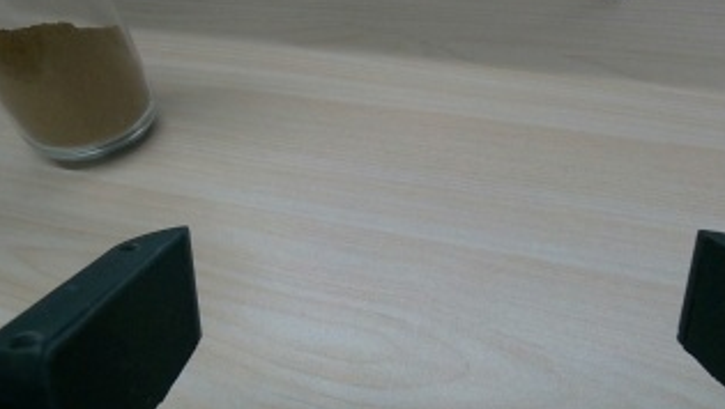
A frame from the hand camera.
**Estimate depth: point (229,5). In mm, please.**
~352 millimetres.

**Could you estimate how far point (107,127) is from the camera, in mm?**
~220 millimetres.

**Give me the depth of point (334,106). In mm, please.**
~252 millimetres.

**nearer the camera? point (65,33) or point (700,345)**
Point (700,345).

